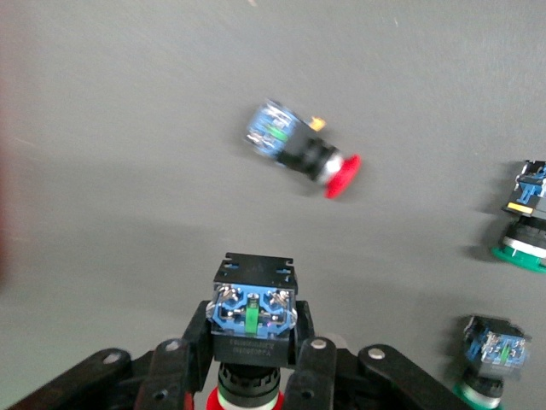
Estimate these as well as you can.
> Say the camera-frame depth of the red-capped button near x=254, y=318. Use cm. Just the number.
14
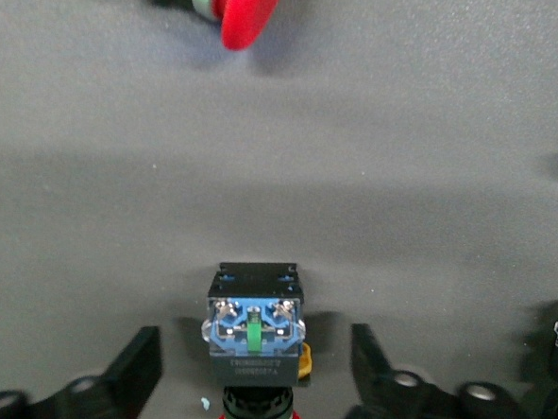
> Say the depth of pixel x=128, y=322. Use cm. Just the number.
16
